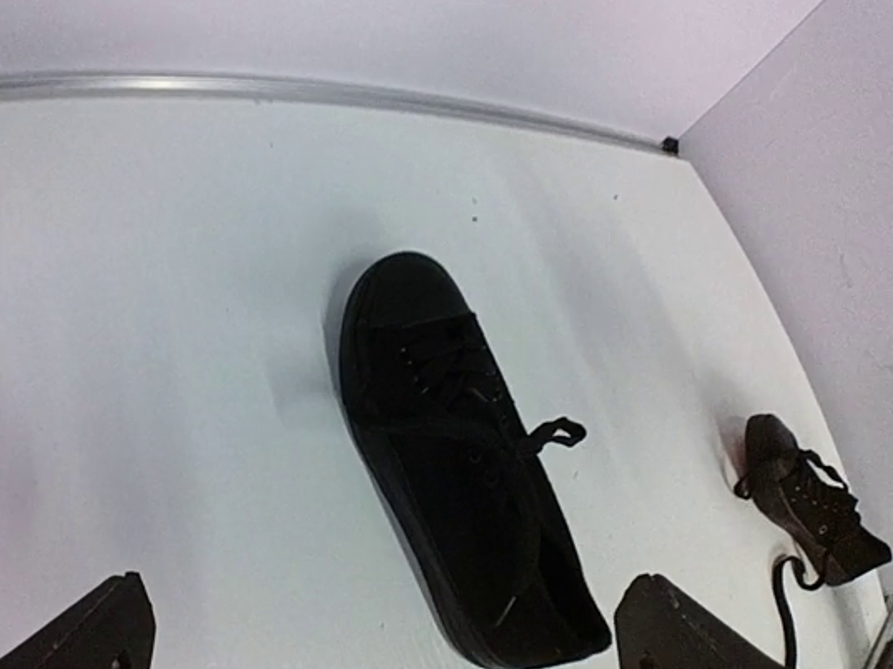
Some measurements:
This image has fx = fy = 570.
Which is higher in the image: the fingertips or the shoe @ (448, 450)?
The shoe @ (448, 450).
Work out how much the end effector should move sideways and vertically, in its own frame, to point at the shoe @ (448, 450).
Right: 2.8 cm; down: 9.5 cm.
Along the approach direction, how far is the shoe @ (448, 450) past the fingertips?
Approx. 16.9 cm.
